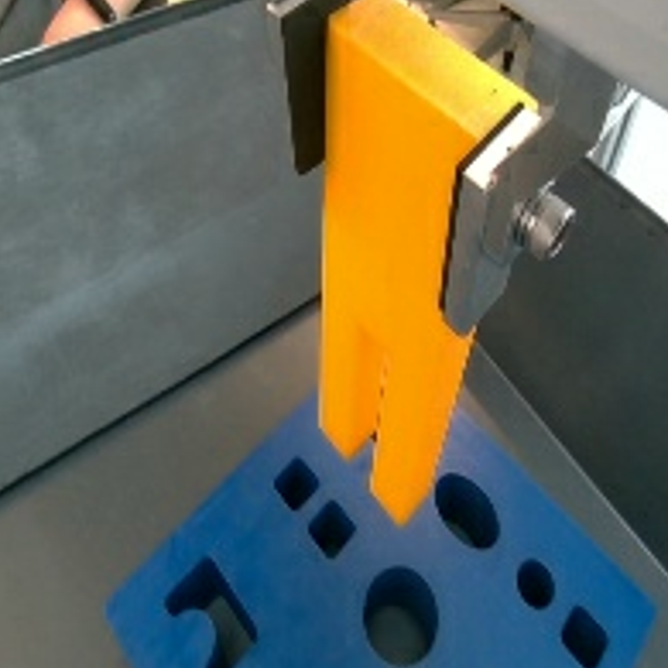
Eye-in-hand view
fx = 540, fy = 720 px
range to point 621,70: 6.8 centimeters
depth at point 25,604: 36.0 centimeters
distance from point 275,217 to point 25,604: 28.0 centimeters
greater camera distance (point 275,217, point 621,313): point 275,217
